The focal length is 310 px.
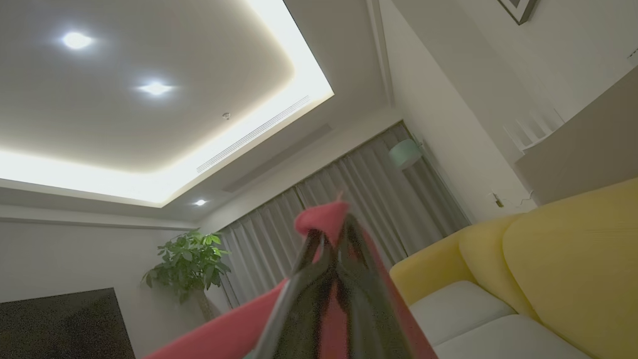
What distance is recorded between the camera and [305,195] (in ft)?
12.458

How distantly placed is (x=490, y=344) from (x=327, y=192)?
2821 millimetres

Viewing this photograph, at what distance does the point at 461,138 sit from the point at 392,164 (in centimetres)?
162.8

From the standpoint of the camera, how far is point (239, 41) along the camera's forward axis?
2.280m

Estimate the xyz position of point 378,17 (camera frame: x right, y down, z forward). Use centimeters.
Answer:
(42.3, -114.0, 223.1)

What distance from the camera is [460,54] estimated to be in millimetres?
1637

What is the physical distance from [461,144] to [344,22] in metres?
1.220

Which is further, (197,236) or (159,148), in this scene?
(197,236)

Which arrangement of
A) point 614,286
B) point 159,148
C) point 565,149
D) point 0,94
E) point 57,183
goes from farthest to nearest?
point 159,148 → point 57,183 → point 0,94 → point 565,149 → point 614,286

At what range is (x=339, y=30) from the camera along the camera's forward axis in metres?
2.362

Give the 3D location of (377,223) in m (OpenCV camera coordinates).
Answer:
(0.674, 0.499, 3.483)

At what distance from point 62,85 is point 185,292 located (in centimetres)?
212.8

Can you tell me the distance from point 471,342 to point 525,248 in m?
0.405

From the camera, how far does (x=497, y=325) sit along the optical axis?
3.629 ft

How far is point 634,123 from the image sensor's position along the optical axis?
675 millimetres

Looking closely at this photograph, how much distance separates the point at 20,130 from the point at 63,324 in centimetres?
133.3

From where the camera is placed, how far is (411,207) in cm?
341.0

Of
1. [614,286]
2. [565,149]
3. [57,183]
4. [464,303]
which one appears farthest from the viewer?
[57,183]

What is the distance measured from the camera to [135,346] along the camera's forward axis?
8.164ft

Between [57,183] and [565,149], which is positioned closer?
[565,149]

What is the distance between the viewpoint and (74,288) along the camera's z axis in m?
2.368

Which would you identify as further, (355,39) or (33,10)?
(355,39)

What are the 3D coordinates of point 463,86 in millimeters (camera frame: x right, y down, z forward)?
(750, -480, 1600)
